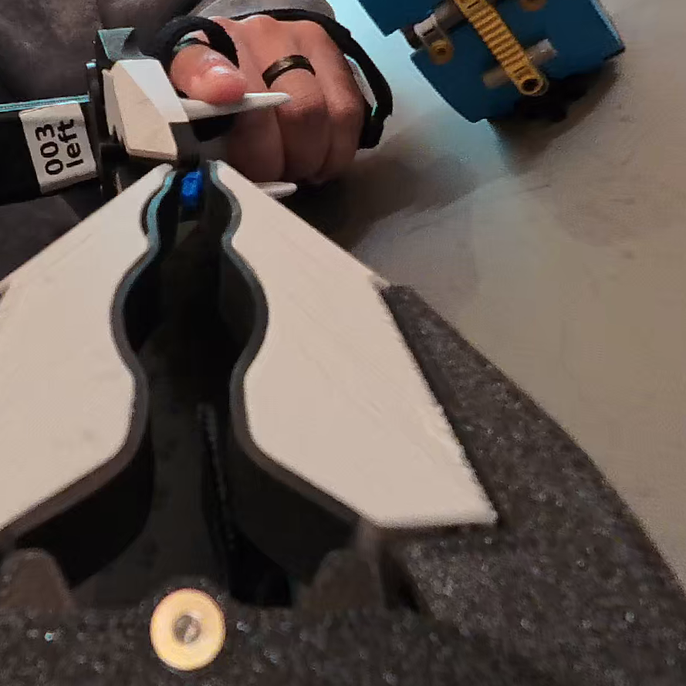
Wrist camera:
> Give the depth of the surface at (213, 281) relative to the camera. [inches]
12.7 in
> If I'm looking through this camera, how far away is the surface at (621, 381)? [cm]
19.9 cm
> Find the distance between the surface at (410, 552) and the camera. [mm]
69 mm
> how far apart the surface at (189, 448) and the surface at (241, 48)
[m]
0.169 m
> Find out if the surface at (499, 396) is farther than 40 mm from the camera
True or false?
true
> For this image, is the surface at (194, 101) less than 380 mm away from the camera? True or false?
true
